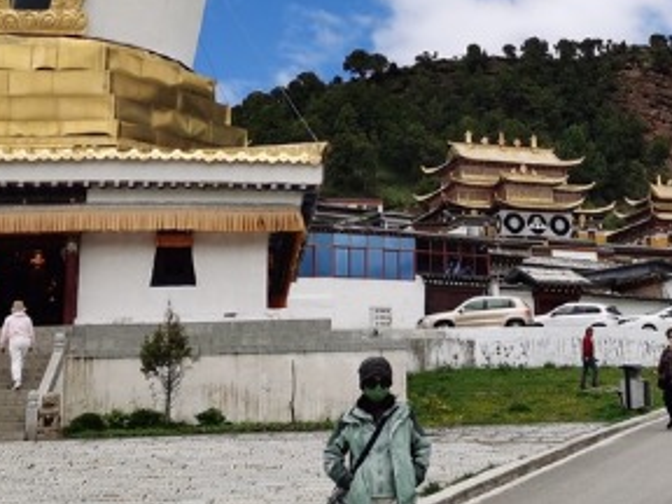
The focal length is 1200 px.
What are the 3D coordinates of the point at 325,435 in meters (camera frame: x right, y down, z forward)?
(-0.13, 2.80, 18.95)

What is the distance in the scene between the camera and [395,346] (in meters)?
22.1

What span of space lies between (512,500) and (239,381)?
29.7ft

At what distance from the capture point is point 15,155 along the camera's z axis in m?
24.9

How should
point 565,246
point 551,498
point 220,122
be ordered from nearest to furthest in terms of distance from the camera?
point 551,498
point 220,122
point 565,246

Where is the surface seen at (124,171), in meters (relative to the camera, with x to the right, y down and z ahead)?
(-4.18, -1.64, 24.87)

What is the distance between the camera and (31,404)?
18839 mm

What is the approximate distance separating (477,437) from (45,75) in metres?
13.5

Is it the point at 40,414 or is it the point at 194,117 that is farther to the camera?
the point at 194,117

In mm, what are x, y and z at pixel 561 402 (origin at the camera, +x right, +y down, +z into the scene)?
(4584, 3076, 24354)

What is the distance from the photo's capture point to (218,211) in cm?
2499

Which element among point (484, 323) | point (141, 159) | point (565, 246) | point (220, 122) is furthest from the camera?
point (565, 246)

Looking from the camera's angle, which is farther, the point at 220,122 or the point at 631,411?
the point at 220,122

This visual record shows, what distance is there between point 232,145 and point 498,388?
28.4 ft

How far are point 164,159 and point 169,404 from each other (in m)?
6.16

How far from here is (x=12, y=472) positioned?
1522 centimetres

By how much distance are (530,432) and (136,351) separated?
6.78 m

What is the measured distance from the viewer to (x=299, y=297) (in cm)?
4111

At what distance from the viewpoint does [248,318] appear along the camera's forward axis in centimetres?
2498

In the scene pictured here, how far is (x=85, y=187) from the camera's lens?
25.1m

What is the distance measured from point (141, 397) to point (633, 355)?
1830 centimetres

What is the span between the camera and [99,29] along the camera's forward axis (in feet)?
93.5

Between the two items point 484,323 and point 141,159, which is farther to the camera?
point 484,323
